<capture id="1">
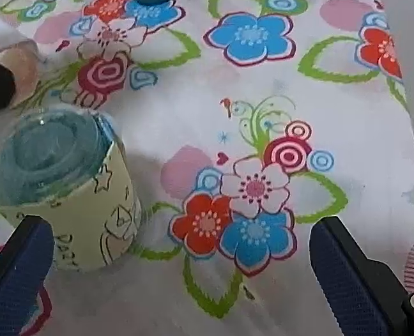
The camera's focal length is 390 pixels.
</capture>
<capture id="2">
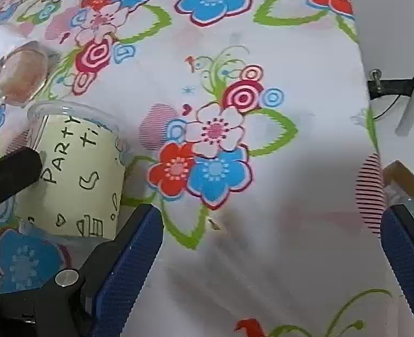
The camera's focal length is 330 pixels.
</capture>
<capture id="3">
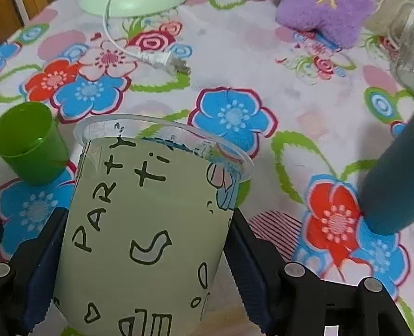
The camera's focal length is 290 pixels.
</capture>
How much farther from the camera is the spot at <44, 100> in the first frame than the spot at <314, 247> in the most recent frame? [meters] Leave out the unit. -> 0.104
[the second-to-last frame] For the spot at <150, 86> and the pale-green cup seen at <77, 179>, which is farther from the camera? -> spot at <150, 86>
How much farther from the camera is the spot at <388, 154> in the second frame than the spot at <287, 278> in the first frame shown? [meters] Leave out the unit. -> 0.685
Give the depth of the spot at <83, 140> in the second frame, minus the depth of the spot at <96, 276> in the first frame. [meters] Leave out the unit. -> -0.028
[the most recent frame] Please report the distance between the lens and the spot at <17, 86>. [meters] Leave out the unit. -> 0.252
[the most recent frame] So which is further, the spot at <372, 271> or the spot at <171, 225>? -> spot at <372, 271>
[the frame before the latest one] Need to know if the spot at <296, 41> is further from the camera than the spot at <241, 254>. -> yes
